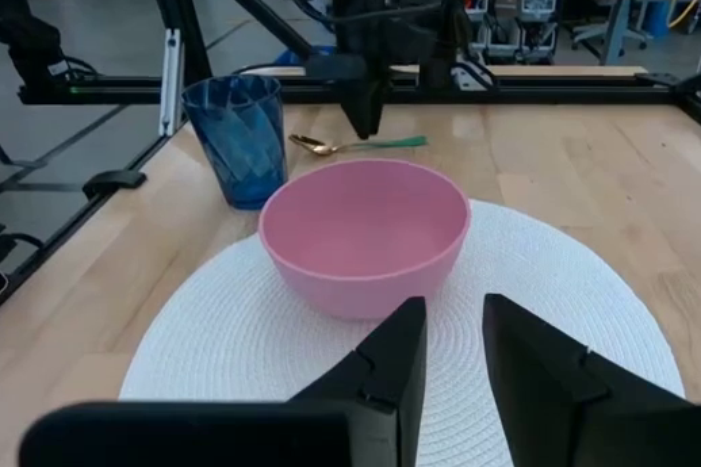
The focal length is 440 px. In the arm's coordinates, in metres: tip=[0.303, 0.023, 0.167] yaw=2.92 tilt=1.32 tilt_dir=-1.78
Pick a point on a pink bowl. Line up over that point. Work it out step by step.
Pink bowl: pixel (364, 234)
Going straight down, the gripper lands: below the picture
Offset right in the picture: about -0.056 m
Offset up in the picture: about 0.240 m
Picture right, in the arm's axes = (cos(yaw), sin(yaw)) = (cos(2.92), sin(2.92)) = (-0.976, 0.220)
Picture up, in the arm's axes = (-sin(yaw), cos(yaw)) = (-0.220, -0.976)
Move = offset right * picture right + offset up * picture up = -0.056 * (-0.976, 0.220) + 0.240 * (-0.220, -0.976) = (0.002, -0.247) m
New position = tip + move = (0.303, 0.023) + (0.002, -0.247) = (0.305, -0.224) m
Distance to move = sqrt(0.002^2 + (-0.247)^2) = 0.247 m
Lined up before the move (within 0.02 m)? 0.247 >= 0.02, so no
